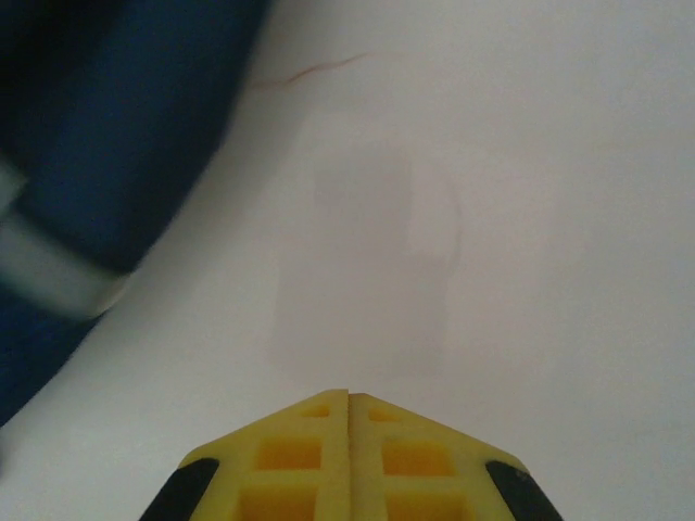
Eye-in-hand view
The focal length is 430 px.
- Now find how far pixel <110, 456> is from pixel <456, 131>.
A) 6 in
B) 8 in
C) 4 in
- A)
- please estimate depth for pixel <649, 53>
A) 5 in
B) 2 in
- A)
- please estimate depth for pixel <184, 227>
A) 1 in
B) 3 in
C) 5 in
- C)
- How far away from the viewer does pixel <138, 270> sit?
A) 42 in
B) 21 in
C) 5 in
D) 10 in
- C)
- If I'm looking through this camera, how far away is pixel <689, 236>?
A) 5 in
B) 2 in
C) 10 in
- A)
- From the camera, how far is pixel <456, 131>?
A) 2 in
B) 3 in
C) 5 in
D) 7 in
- C)
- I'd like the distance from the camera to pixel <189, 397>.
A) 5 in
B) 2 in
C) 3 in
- A)
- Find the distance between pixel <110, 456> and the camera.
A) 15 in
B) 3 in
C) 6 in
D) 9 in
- C)
